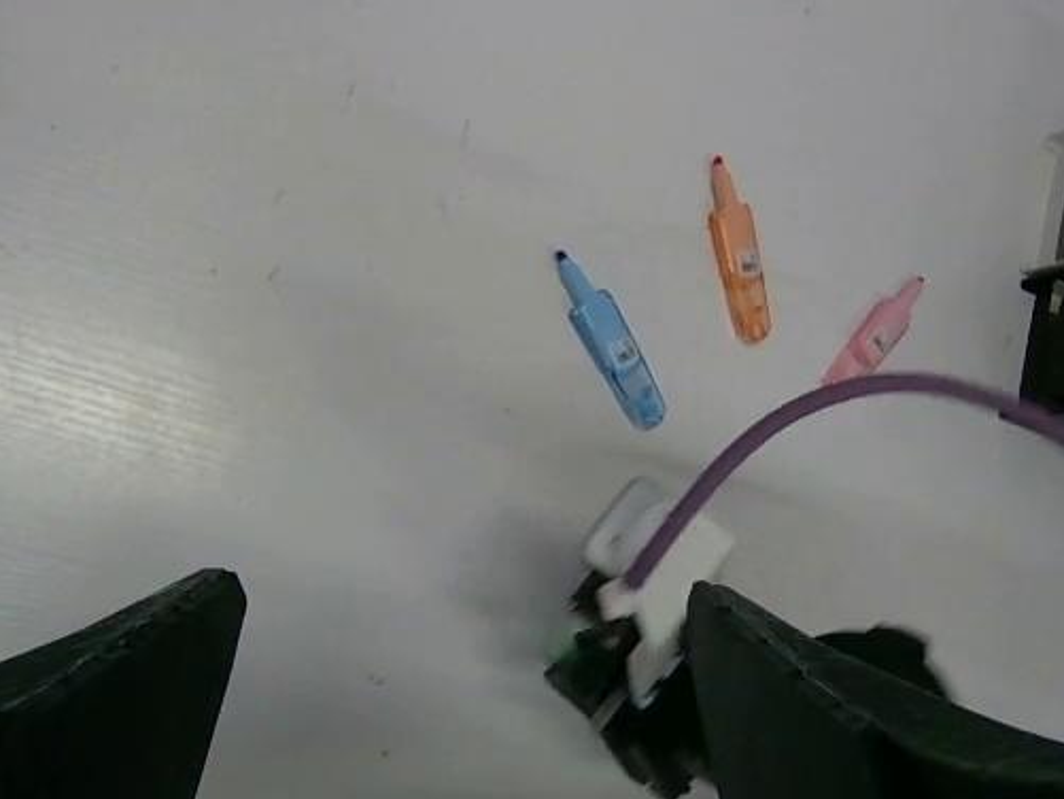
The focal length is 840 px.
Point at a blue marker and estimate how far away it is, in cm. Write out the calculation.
Pixel: (614, 349)
Endpoints: (560, 252), (655, 425)
Apparent span = √((655 − 560)² + (425 − 252)²) = 197 px
Real span ≈ 11.3 cm
Distance from the camera = focal length × real span ÷ apparent span = 840 × 11.3 ÷ 197 = 48.2 cm
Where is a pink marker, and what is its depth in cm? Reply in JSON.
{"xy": [871, 334], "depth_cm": 54.6}
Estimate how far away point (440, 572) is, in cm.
45.0
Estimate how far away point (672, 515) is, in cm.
30.1
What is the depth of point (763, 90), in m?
0.523
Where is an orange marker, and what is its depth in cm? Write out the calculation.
Pixel: (735, 249)
Endpoints: (717, 156), (757, 343)
Apparent span = √((757 − 717)² + (343 − 156)²) = 191 px
Real span ≈ 11.6 cm
Distance from the camera = focal length × real span ÷ apparent span = 840 × 11.6 ÷ 191 = 51.0 cm
